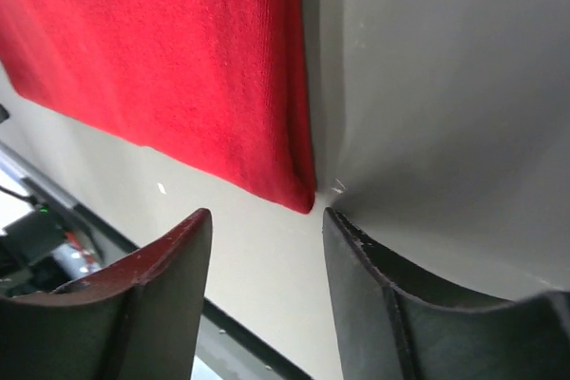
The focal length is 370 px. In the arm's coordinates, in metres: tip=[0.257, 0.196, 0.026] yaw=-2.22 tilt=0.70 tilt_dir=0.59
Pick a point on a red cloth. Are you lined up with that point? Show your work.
Red cloth: pixel (159, 38)
Going straight down, the gripper lands at: (274, 208)
Offset right in the picture ≈ -0.050 m
Offset up in the picture ≈ 0.060 m
Picture right, in the arm's axes = (cos(yaw), sin(yaw)) = (cos(-2.22), sin(-2.22)) = (-0.605, -0.797)
Picture up, in the arm's axes = (-sin(yaw), cos(yaw)) = (0.797, -0.605)
Move = offset right × picture right + offset up × picture up = -0.050 × (-0.605, -0.797) + 0.060 × (0.797, -0.605) = (0.078, 0.004) m
Goal = tip + move = (0.257, 0.196) + (0.078, 0.004) = (0.335, 0.200) m
Distance to move = √(0.078² + 0.004²) = 0.078 m
Lined up (within 0.02 m)? 0.078 ≥ 0.02, so no
